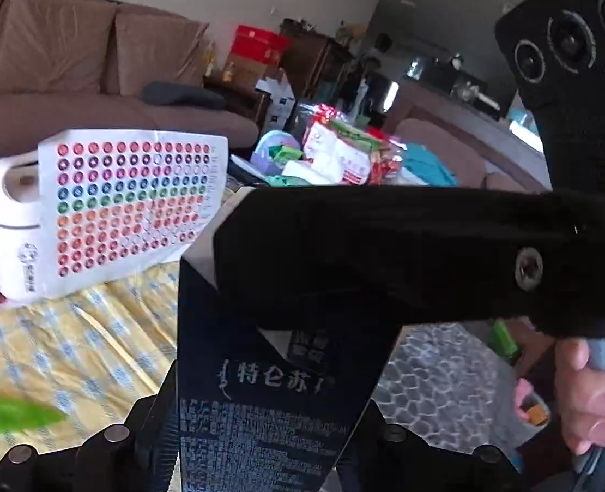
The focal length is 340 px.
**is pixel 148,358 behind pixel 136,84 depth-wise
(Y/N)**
N.

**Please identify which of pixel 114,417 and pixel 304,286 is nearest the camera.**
pixel 304,286

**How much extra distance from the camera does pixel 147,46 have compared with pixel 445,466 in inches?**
49.6

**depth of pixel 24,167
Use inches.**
8.5

